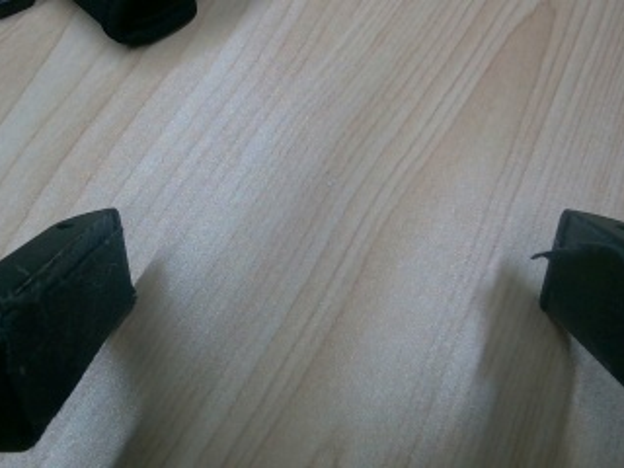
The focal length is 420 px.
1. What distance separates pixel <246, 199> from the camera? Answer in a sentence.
The camera depth at pixel <246, 199> is 10.6 cm.
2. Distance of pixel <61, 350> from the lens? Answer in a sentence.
Measured from the camera, pixel <61, 350> is 6.3 cm away.
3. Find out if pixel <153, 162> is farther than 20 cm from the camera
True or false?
false
